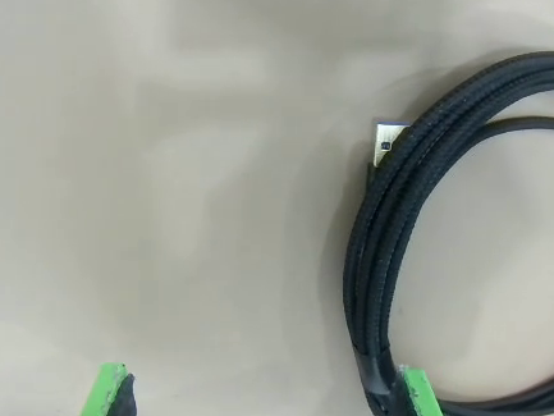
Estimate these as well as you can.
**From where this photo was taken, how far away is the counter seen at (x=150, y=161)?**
approximately 132 mm

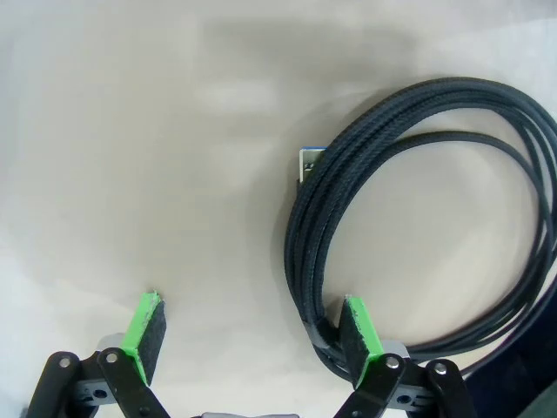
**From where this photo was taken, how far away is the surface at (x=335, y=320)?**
approximately 154 mm

